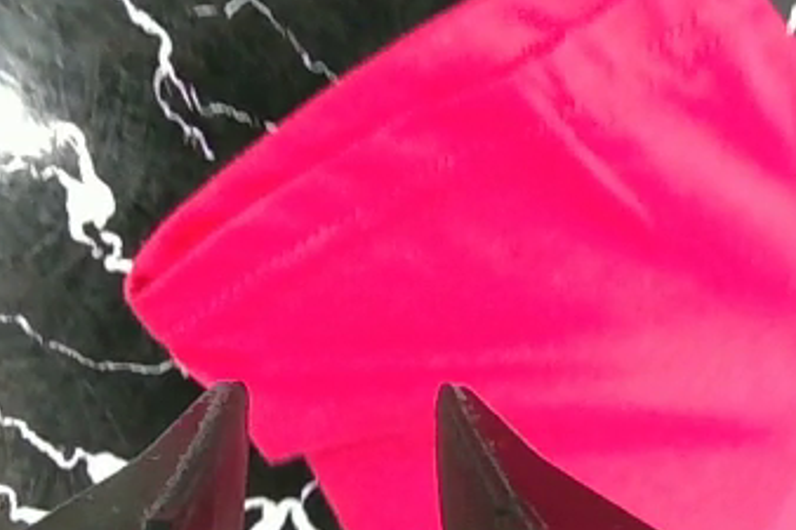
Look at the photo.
If the hand keeps moving straight where it points, how far until the fingertips are level with the pink cloth at x=771, y=290? A rough figure will do. Reply in plain English.
=> Counting only the direction the gripper points, the pink cloth at x=771, y=290 is ahead of the jaw tips by 62 mm.
To center the gripper on the pink cloth at x=771, y=290, go left or right? Reply in plain English.
=> The pink cloth at x=771, y=290 is positioned to the gripper's right.
